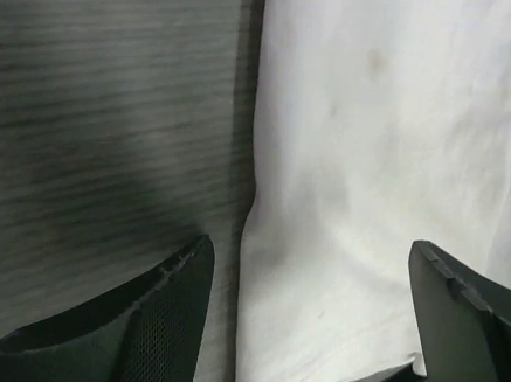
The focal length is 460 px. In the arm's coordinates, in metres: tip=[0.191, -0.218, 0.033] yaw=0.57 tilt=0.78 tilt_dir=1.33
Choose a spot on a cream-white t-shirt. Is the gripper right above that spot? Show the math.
Cream-white t-shirt: pixel (441, 83)
Going straight down, the gripper lands at: (278, 222)
Gap right in the image ≈ 0.079 m
Gap up in the image ≈ 0.043 m
Image right, in the arm's axes = (cos(yaw), sin(yaw)) = (cos(0.57), sin(0.57)) = (0.842, 0.540)
Image up, in the arm's axes = (-sin(yaw), cos(yaw)) = (-0.540, 0.842)
Move = gap right × image right + gap up × image up = 0.079 × (0.842, 0.540) + 0.043 × (-0.540, 0.842) = (0.043, 0.079) m
Target = tip + move = (0.191, -0.218) + (0.043, 0.079) = (0.234, -0.139) m
Length of the move = √(0.043² + 0.079²) = 0.090 m
Lined up (within 0.02 m)? 0.090 ≥ 0.02, so no
